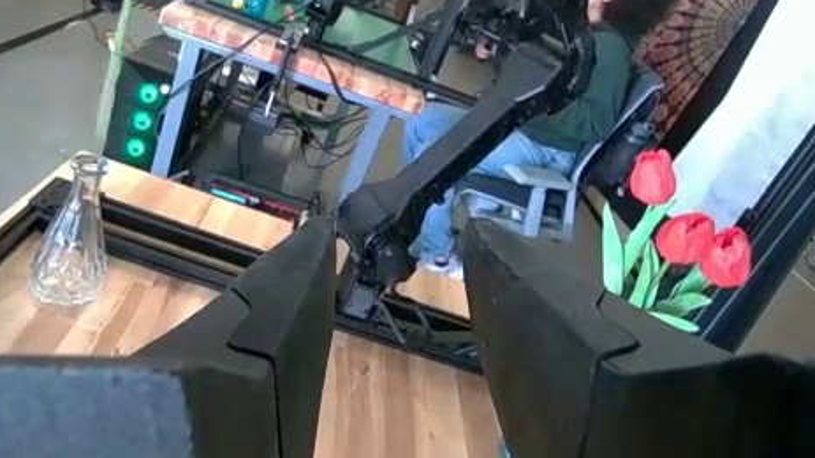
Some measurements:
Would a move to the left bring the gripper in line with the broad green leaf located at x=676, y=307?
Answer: no
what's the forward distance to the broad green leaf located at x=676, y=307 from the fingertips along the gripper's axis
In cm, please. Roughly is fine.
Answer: roughly 27 centimetres
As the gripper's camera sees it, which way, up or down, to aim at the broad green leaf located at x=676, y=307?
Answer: down
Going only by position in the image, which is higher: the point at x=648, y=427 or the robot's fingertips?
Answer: the robot's fingertips
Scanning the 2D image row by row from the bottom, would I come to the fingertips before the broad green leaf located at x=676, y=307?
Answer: no
